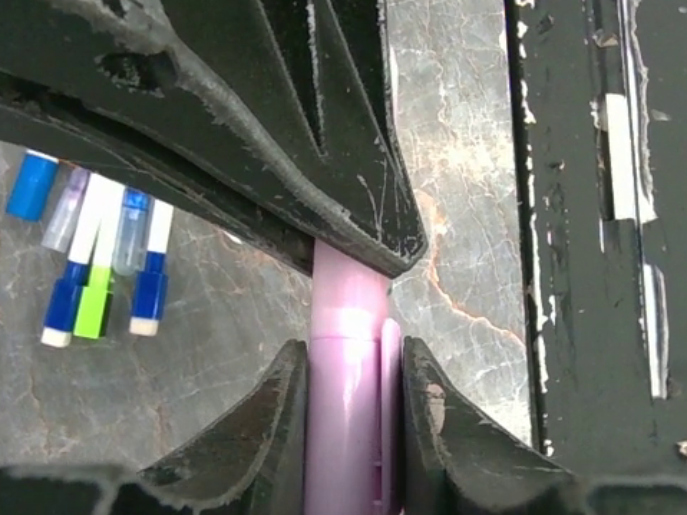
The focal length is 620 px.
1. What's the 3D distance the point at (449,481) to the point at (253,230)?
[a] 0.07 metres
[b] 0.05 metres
a
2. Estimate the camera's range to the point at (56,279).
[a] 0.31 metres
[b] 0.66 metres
a
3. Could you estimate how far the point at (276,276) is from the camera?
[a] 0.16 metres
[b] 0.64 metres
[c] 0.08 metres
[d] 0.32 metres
d
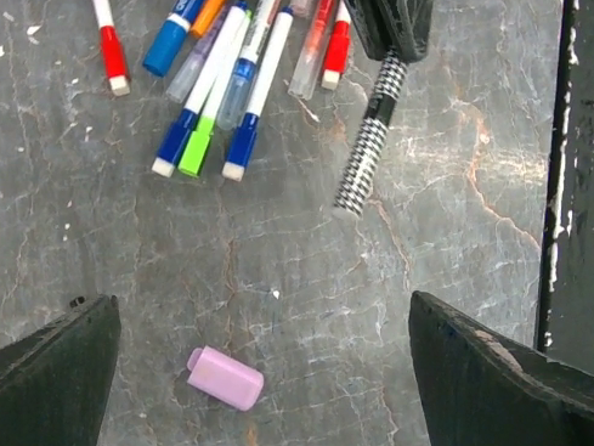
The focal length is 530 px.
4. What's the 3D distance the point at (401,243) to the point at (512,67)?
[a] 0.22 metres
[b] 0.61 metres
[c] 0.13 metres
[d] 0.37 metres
c
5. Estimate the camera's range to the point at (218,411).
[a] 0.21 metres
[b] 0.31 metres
b
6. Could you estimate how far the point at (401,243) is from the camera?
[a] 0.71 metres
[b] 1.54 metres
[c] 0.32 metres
c
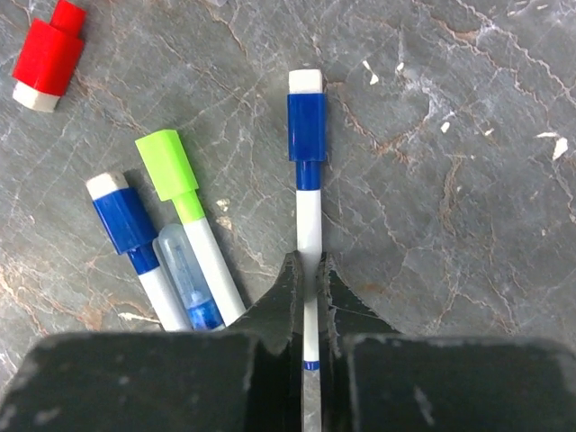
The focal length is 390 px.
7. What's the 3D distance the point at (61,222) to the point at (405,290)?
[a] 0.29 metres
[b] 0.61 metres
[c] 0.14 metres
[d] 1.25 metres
c
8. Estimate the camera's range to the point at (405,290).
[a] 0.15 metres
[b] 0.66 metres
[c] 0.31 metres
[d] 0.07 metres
a
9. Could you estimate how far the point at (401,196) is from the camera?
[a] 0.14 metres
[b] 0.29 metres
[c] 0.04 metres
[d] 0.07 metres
a
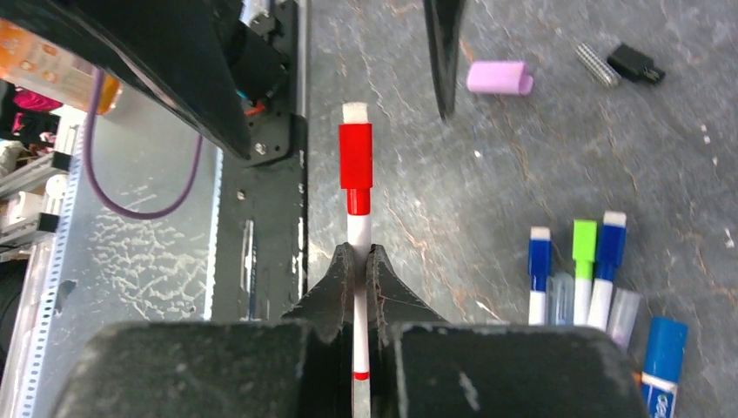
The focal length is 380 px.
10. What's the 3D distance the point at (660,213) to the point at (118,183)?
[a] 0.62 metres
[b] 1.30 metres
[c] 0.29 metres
a
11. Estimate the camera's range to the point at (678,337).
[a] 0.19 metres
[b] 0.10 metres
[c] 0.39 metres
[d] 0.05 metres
a
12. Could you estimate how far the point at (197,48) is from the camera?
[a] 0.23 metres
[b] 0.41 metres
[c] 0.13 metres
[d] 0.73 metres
c
